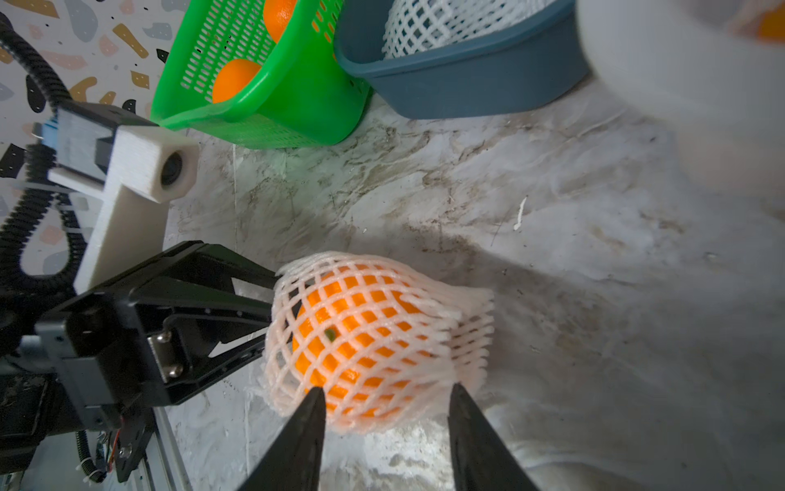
[request] Does a leftward nudge carry the round orange seen at (238, 72) toward the centre or away from the centre of the image?
[reply] away from the centre
[request] Sharing only one half of the picture, right or left, which half would mostly leave out the round orange seen at (238, 72)?
[reply] right
